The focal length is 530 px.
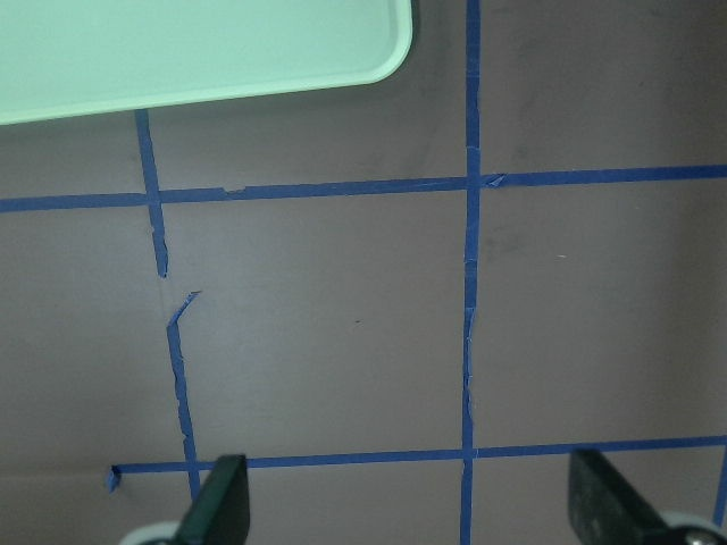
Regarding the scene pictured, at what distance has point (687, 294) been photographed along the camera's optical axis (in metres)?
0.431

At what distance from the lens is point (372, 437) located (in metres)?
0.462

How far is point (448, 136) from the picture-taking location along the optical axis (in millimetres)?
392

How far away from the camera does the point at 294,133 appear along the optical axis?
15.35 inches

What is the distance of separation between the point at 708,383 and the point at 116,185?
1.685ft

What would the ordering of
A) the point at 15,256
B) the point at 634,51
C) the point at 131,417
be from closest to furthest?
the point at 634,51
the point at 15,256
the point at 131,417

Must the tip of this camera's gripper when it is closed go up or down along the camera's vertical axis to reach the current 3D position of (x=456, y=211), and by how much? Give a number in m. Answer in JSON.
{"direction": "up", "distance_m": 0.106}

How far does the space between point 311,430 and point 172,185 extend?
23.5 centimetres

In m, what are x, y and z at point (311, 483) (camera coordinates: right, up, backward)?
(-0.048, -0.188, -0.474)

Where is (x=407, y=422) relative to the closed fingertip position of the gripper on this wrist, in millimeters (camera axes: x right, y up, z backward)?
(25, -72, -298)

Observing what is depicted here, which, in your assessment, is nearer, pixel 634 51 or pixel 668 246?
pixel 634 51

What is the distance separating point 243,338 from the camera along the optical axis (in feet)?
1.425

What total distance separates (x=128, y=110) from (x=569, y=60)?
0.321 meters

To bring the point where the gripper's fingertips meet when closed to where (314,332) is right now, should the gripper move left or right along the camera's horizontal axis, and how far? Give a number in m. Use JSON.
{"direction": "left", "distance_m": 0.054}

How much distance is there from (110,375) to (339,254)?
0.218 m

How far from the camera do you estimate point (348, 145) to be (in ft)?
1.289

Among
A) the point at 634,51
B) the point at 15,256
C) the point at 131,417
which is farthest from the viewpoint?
the point at 131,417

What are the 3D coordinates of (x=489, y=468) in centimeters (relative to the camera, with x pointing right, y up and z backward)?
(11.2, -17.4, -47.3)

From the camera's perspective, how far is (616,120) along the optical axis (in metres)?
0.392

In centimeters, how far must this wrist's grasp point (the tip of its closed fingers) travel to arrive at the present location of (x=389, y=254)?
26.7

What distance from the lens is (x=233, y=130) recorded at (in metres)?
0.388

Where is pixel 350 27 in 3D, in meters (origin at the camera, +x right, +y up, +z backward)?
(-0.010, 0.172, -0.368)

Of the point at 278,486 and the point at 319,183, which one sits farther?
the point at 278,486

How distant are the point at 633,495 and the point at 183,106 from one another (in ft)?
1.213

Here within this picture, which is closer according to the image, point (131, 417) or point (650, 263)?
point (650, 263)

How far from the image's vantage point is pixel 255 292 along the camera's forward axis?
423mm

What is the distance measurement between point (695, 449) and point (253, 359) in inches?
15.79
